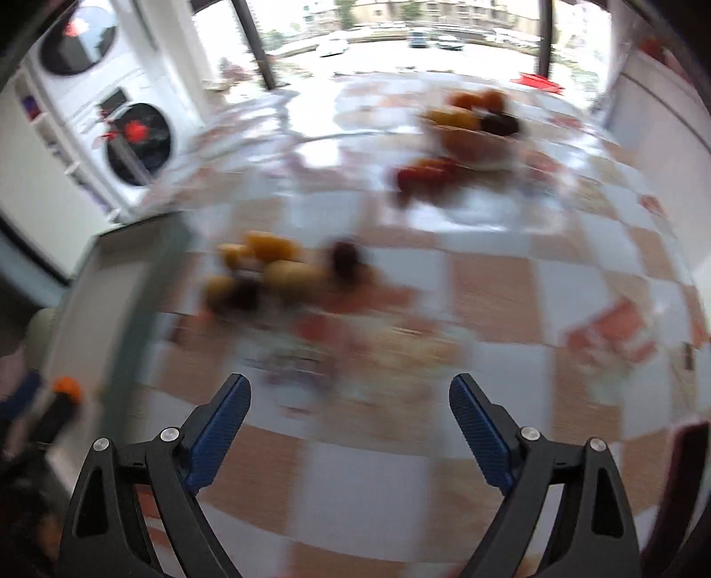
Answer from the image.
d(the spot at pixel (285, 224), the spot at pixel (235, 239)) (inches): 1.9
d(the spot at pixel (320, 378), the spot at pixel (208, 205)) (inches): 9.1
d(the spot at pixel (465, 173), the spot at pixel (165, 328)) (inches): 11.5
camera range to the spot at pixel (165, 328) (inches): 7.5
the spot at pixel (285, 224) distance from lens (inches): 8.4
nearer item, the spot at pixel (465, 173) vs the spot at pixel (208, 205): spot at pixel (465, 173)
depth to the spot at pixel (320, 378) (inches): 5.9
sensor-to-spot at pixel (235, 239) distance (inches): 8.6
